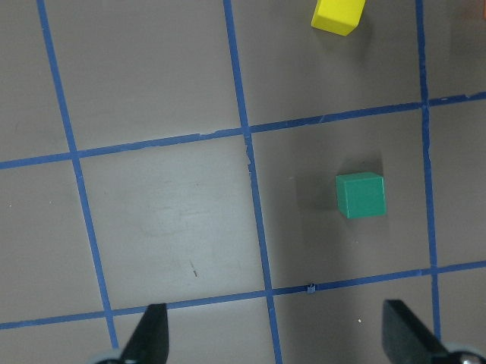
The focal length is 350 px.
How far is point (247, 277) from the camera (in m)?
0.511
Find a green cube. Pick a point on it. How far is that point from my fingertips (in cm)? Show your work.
Where the fingertips would meet: pixel (272, 309), depth ≈ 16.0 cm
Green cube: pixel (360, 189), depth ≈ 43.8 cm
Forward = object depth - fingertip depth = 43.8 - 16.0 = 27.8 cm
Right of the fingertips ≈ 13.1 cm
Down from the fingertips ≈ -4.9 cm
Total distance = sqrt(forward^2 + right^2 + down^2) = sqrt(27.8^2 + 13.1^2 + (-4.9)^2) = 31.1 cm
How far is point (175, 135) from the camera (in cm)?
47.9
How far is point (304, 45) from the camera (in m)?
0.459
